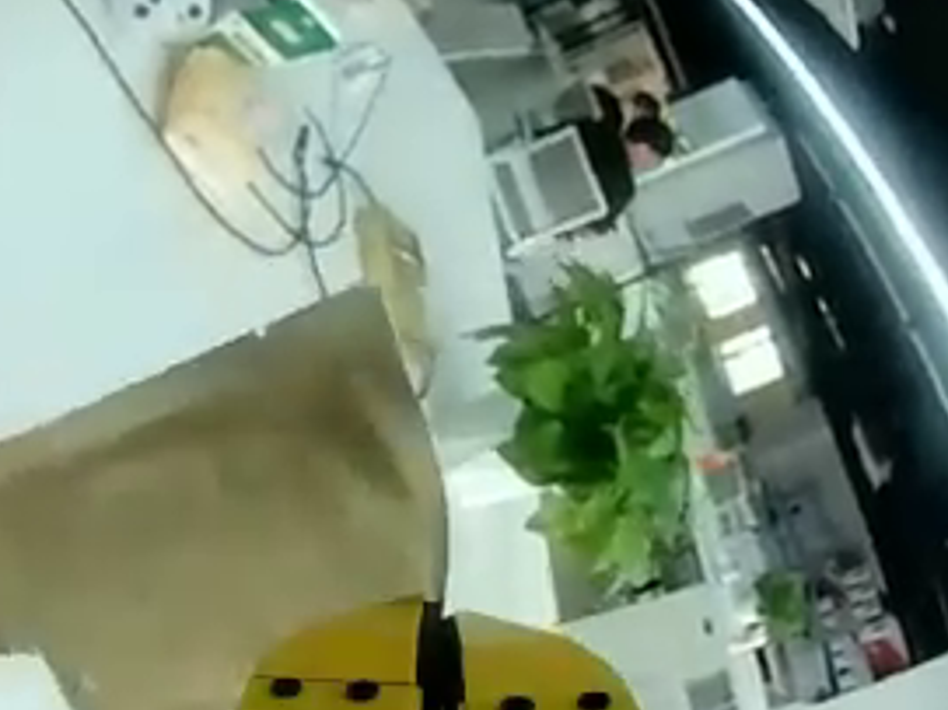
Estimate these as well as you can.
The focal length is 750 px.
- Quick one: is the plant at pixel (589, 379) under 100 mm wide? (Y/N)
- N.
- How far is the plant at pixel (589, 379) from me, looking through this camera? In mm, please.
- 799 mm.
